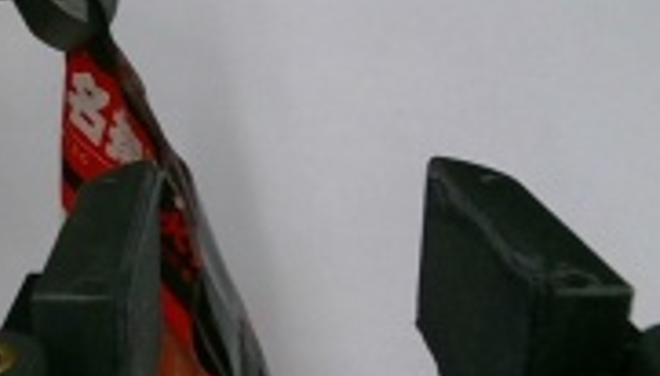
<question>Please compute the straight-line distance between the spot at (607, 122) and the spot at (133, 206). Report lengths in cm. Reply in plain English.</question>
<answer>distance from the spot at (607, 122) to the spot at (133, 206) is roughly 40.1 centimeters</answer>
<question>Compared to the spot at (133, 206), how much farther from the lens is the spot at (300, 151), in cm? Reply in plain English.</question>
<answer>The depth gap between the spot at (133, 206) and the farther spot at (300, 151) is 30.7 centimeters.</answer>
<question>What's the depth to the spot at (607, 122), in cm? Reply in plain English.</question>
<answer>The camera sees the spot at (607, 122) at a depth of 45.0 centimeters.</answer>
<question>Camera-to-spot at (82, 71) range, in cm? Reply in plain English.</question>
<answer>The depth of the spot at (82, 71) is 18.3 centimeters.</answer>
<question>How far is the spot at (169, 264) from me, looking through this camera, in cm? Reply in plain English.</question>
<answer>The spot at (169, 264) lies at roughly 17.7 centimeters from the camera.</answer>
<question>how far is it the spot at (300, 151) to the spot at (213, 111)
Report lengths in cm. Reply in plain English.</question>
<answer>The straight-line distance between the spot at (300, 151) and the spot at (213, 111) is 5.0 centimeters.</answer>
